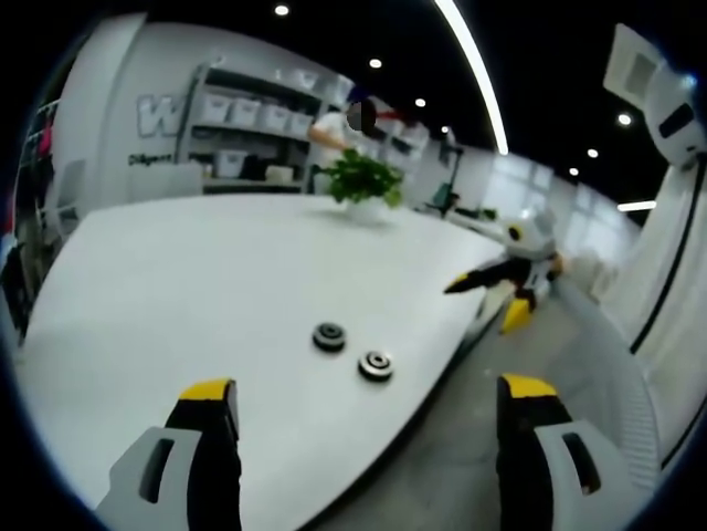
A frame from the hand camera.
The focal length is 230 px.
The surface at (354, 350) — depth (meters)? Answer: around 0.30 m
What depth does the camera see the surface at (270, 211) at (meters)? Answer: around 0.86 m
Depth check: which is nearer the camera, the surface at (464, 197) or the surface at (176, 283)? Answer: the surface at (176, 283)
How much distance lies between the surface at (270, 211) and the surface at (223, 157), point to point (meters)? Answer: around 1.64 m
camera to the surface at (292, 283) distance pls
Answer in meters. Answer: around 0.41 m
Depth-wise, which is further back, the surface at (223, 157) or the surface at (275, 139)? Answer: the surface at (275, 139)
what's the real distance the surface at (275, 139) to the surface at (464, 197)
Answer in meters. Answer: around 4.01 m
